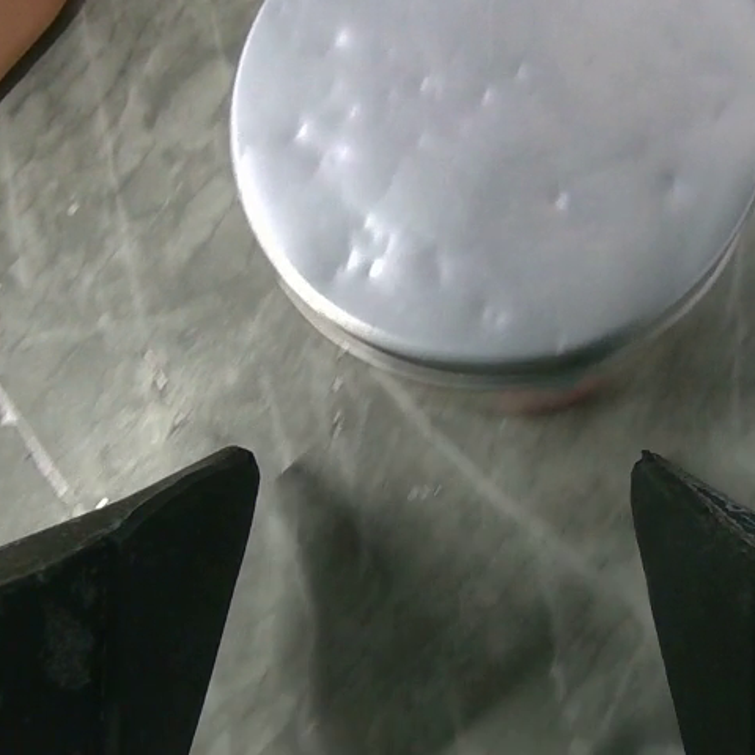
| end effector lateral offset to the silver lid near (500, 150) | 0.011 m right |
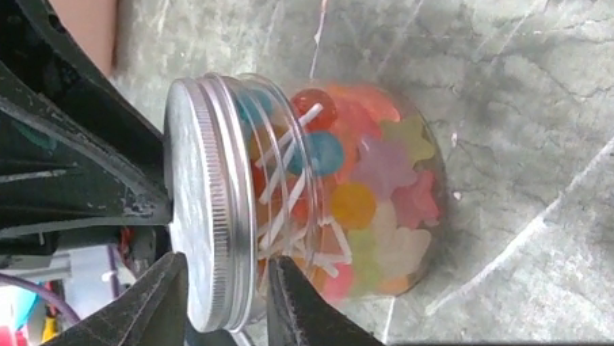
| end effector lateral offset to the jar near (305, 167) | 0.021 m right |
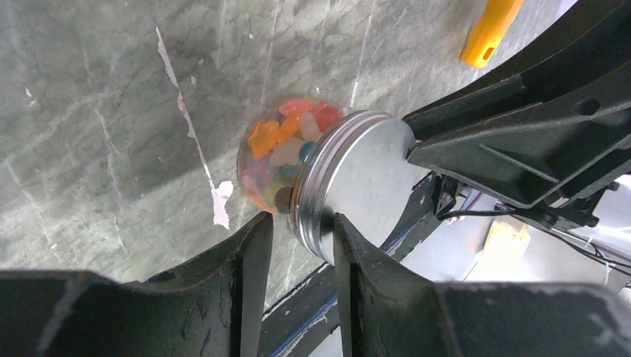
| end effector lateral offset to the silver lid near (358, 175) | 0.026 m right |
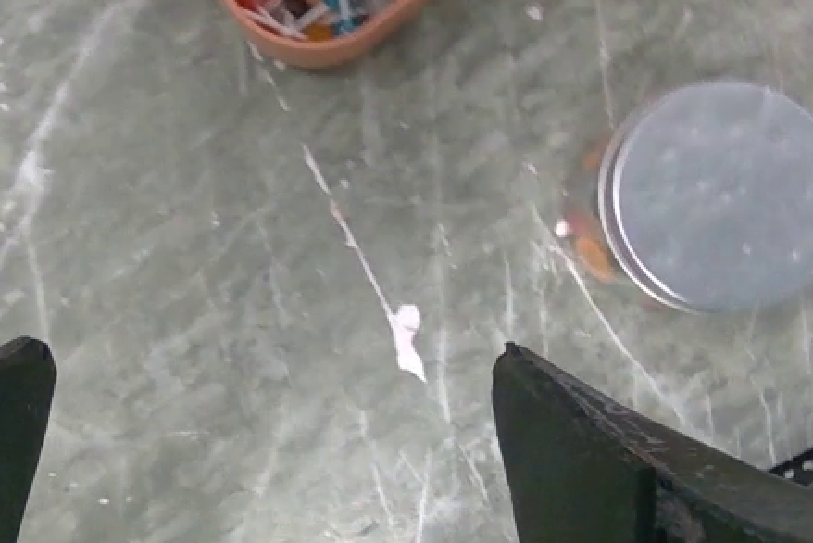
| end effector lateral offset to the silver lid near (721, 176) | 0.154 m right |
